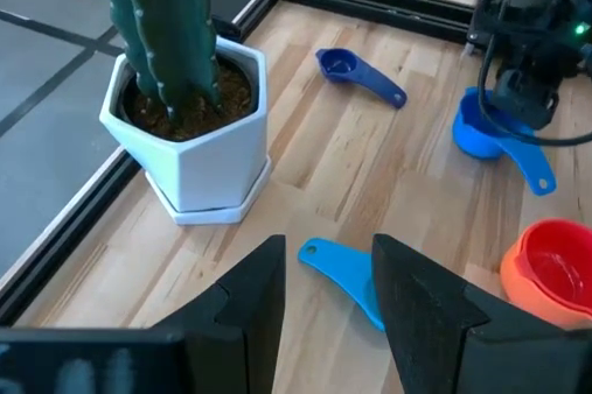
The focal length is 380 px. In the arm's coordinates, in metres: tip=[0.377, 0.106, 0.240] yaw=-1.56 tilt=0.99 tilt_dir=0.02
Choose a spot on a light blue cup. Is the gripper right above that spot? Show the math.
Light blue cup: pixel (345, 274)
Going straight down, the gripper lands at: (317, 392)
Offset right in the picture ~ 0.027 m
Offset up in the picture ~ 0.090 m
Picture right, in the arm's axes = (cos(yaw), sin(yaw)) = (cos(-1.56), sin(-1.56)) = (0.011, -1.000)
Picture up, in the arm's axes = (-sin(yaw), cos(yaw)) = (1.000, 0.011)
Move = offset right * picture right + offset up * picture up = 0.027 * (0.011, -1.000) + 0.090 * (1.000, 0.011) = (0.090, -0.026) m
New position = tip + move = (0.377, 0.106) + (0.090, -0.026) = (0.467, 0.080) m
Length of the move = sqrt(0.090**2 + (-0.026)**2) = 0.094 m
Lined up (within 0.02 m)? 0.094 >= 0.02, so no
